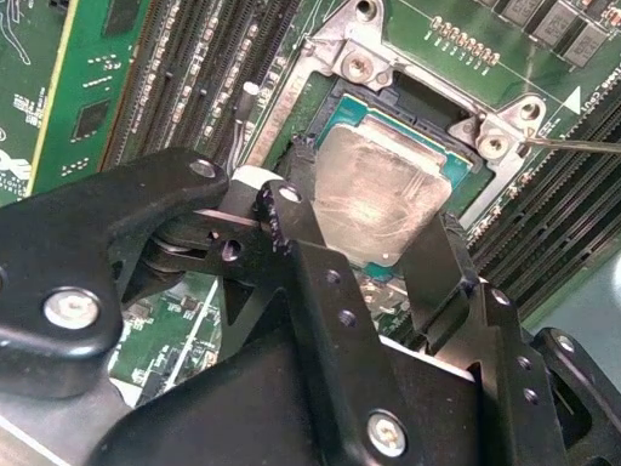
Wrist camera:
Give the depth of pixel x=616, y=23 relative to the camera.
0.121 m
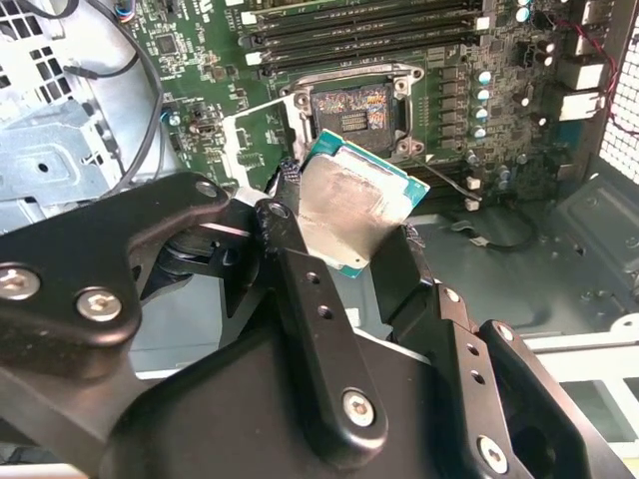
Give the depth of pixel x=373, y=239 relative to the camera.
0.149 m
